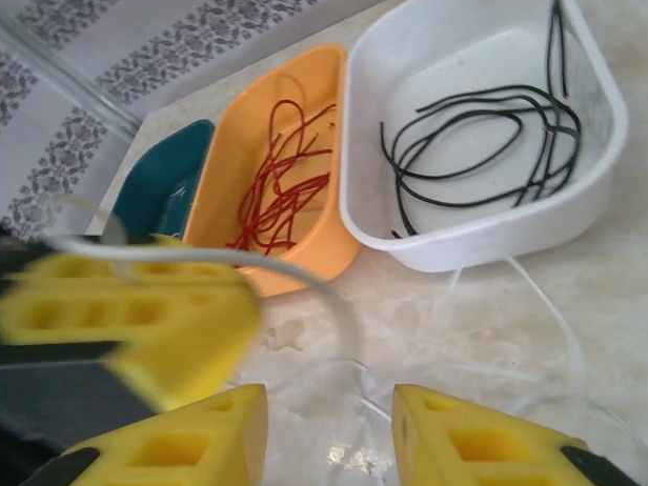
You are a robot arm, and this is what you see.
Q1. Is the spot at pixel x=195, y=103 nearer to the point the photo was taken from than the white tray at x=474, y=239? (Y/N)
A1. N

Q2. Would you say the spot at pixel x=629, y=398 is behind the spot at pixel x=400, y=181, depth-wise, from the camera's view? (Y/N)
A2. N

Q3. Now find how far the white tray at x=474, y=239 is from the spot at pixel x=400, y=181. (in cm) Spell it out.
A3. eleven centimetres

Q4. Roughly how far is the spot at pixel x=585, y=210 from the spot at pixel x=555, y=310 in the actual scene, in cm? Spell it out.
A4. six centimetres

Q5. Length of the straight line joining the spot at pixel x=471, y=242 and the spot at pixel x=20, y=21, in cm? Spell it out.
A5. eighty-one centimetres

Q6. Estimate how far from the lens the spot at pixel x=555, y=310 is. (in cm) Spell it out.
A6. twenty-three centimetres

